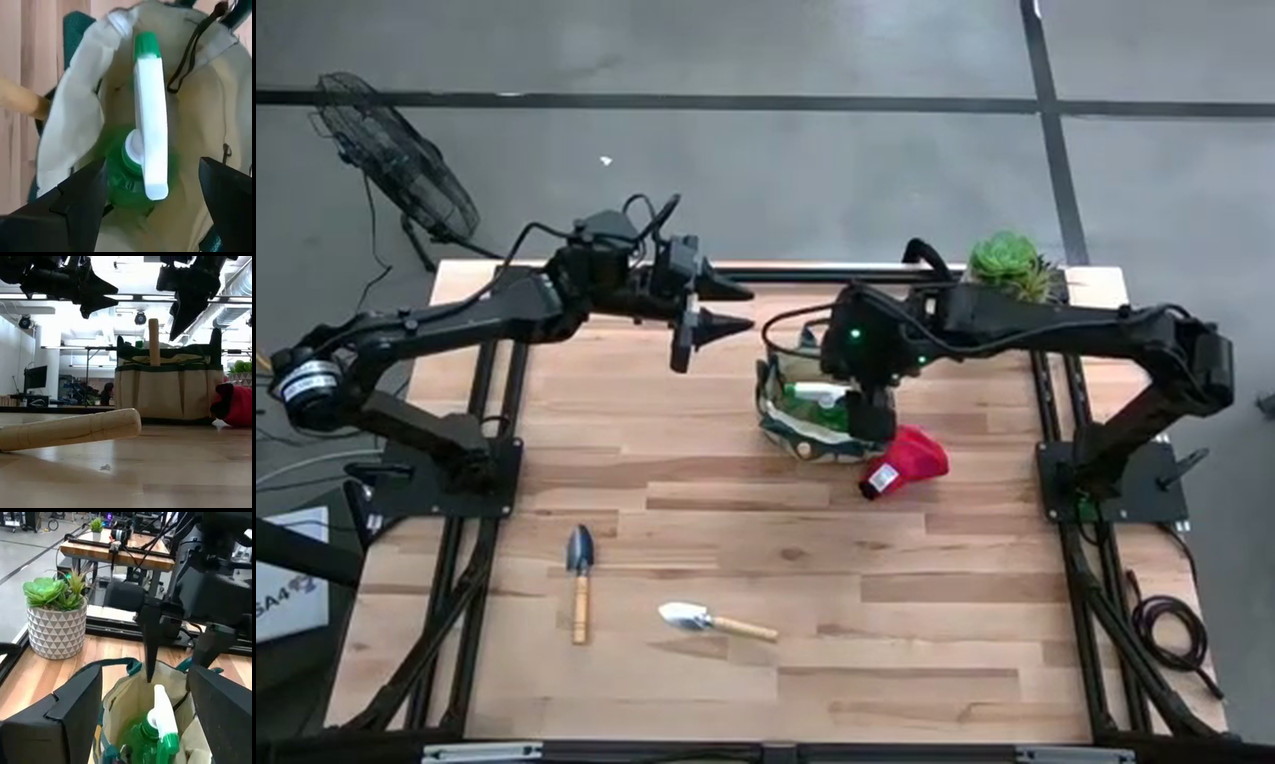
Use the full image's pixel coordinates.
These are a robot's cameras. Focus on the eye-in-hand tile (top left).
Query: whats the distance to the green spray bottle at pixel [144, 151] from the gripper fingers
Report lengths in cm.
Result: about 2 cm
